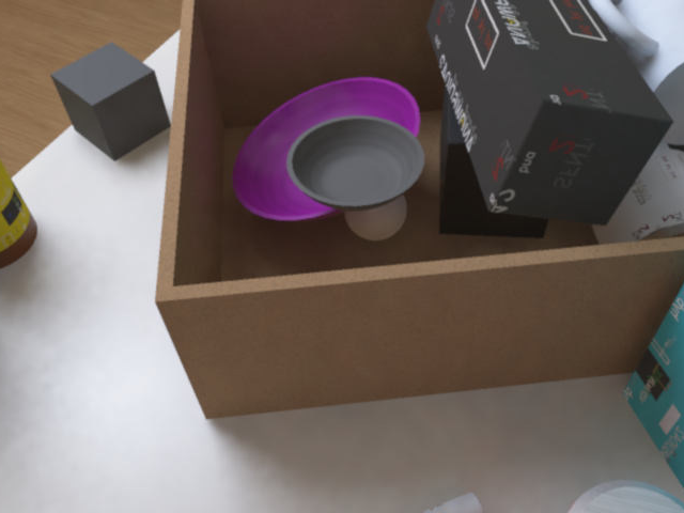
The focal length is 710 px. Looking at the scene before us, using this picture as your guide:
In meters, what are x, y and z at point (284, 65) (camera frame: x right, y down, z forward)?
(-0.043, -0.143, 0.531)

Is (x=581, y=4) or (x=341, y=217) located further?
(x=341, y=217)

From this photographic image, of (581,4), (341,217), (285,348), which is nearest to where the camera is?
(285,348)

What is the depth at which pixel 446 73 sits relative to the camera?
443 millimetres

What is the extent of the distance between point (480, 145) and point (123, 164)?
0.993 ft

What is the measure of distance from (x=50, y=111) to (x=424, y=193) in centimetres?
139.5

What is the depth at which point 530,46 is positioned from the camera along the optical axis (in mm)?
348

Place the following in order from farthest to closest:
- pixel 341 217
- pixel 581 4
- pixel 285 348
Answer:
pixel 341 217
pixel 581 4
pixel 285 348

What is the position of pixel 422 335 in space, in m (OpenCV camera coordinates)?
(0.042, 0.041, 0.367)

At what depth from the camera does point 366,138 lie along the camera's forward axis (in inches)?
17.13

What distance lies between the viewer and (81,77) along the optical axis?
53.6cm

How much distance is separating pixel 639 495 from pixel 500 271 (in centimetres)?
11.9

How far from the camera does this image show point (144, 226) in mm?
515

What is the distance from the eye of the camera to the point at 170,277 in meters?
0.332

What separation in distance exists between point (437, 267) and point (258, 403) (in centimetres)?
14.5

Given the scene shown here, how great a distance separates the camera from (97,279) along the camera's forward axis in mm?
486

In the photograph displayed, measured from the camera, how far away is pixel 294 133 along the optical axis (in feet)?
1.695

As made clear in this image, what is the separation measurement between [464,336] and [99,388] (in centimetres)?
22.3

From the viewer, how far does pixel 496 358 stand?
0.394 metres

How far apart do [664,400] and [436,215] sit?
7.88 inches

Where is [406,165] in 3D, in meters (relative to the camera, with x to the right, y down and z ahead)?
(0.038, -0.054, 0.417)
